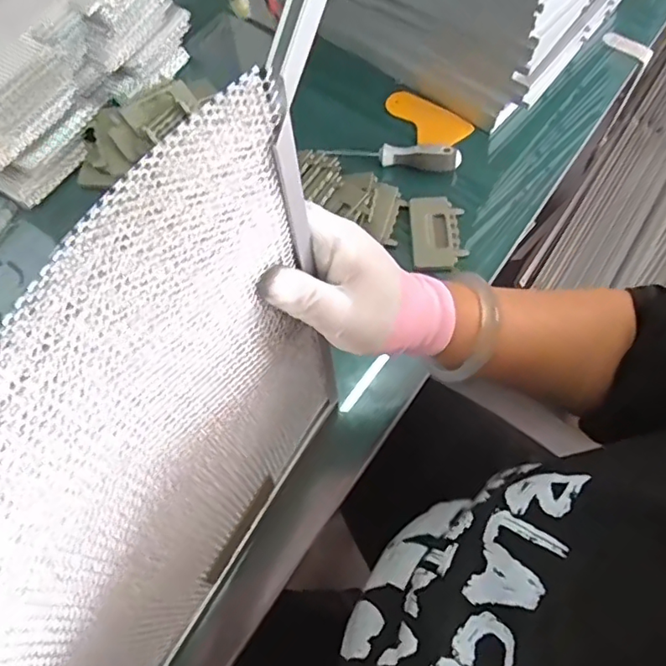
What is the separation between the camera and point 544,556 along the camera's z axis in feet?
0.887

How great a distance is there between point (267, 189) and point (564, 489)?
8.09 inches

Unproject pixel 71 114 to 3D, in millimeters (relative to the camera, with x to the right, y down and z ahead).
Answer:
(-295, -246, 627)

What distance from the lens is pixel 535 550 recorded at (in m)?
0.274

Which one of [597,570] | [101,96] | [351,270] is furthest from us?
[101,96]

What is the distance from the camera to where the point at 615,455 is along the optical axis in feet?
0.934

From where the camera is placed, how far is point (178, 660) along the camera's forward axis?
1.499 ft

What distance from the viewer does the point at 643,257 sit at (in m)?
0.886

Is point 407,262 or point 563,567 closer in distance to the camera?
point 563,567

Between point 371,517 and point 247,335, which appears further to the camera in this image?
point 371,517

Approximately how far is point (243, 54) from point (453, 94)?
0.345 m

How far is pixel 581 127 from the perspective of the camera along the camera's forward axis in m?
0.780

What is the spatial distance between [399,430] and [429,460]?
0.047 meters

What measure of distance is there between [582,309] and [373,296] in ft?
0.544

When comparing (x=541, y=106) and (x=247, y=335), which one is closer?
(x=247, y=335)

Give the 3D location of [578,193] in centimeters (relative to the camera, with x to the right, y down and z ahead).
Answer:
(37.0, -21.1, 83.9)

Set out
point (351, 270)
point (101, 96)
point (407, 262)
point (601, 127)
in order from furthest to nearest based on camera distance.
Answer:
1. point (601, 127)
2. point (101, 96)
3. point (407, 262)
4. point (351, 270)

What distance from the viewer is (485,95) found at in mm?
606

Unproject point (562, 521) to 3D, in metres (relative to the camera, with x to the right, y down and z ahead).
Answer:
(0.113, 0.093, 0.273)

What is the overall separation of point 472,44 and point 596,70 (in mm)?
239

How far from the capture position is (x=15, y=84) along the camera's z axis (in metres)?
0.545

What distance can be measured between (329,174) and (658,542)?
458 mm

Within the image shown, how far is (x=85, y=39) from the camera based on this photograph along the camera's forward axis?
63.1 cm
